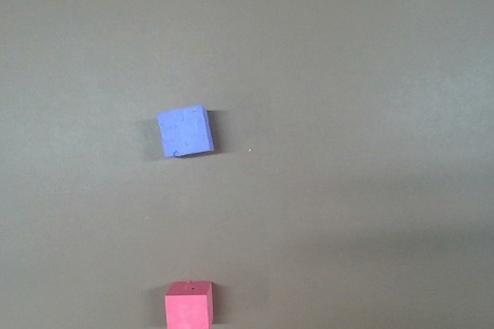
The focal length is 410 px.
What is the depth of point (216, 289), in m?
0.629
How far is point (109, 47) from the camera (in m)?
0.572
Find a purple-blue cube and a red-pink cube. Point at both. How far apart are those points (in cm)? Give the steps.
Purple-blue cube: pixel (185, 128), depth ≈ 53.3 cm
Red-pink cube: pixel (188, 297), depth ≈ 57.1 cm
Difference in the image plane ≈ 22.8 cm
Depth difference = 57.1 − 53.3 = 3.8 cm
Distance = √(difference in the image plane² + depth difference²) = √(22.8² + 3.8²) = 23.1 cm
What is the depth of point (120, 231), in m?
0.618
